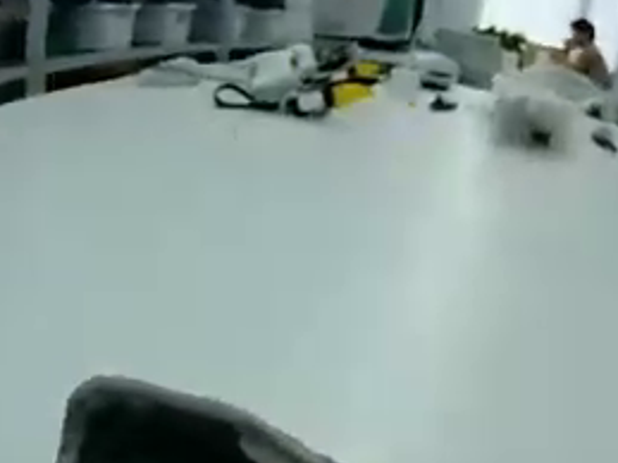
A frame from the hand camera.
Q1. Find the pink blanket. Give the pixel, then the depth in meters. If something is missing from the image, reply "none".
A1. none

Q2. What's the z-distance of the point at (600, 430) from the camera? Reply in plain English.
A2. The point at (600, 430) sits about 0.180 m away.

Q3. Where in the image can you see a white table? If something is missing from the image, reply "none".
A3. (313, 261)

